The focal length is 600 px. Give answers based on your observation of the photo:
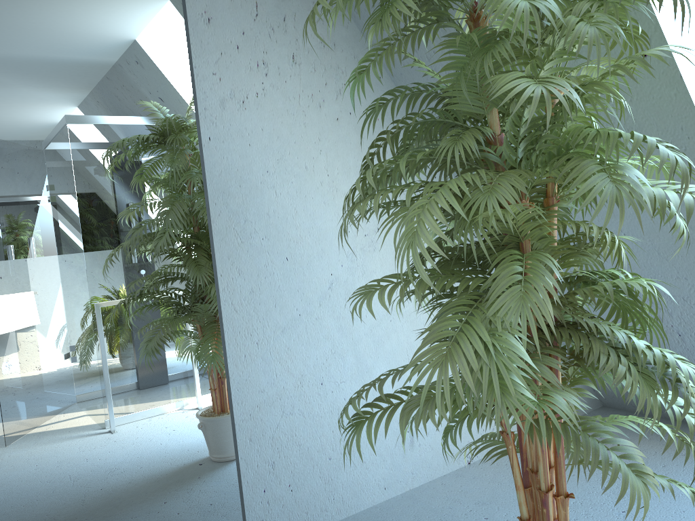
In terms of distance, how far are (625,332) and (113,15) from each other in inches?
71.5

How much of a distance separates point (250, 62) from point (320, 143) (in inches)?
16.1

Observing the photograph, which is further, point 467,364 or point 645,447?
point 645,447

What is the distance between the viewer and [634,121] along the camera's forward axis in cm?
204

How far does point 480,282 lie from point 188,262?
1.15 meters

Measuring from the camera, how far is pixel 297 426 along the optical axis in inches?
91.9

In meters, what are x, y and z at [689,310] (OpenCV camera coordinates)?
(1.43, 0.21, 2.51)

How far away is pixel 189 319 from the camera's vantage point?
6.94 feet

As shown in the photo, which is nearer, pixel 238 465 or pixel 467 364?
pixel 467 364

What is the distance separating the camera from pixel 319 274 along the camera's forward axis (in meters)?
2.40

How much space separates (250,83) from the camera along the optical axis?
2.25 metres

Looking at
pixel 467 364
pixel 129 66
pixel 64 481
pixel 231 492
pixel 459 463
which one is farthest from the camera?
pixel 459 463

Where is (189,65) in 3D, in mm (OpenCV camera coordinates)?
(-559, -692, 2133)

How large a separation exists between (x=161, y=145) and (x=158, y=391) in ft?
2.76

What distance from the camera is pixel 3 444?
1.79 meters

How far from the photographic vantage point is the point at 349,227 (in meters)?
2.49

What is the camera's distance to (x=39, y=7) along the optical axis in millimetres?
1862

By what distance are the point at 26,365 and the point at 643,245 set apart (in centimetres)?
227

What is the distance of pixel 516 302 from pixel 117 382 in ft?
4.51

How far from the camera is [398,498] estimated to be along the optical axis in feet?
8.43

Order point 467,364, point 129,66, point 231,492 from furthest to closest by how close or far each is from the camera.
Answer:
point 231,492 → point 129,66 → point 467,364

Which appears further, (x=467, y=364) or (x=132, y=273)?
(x=132, y=273)

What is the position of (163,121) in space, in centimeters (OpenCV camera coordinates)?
(-63, -48, 208)
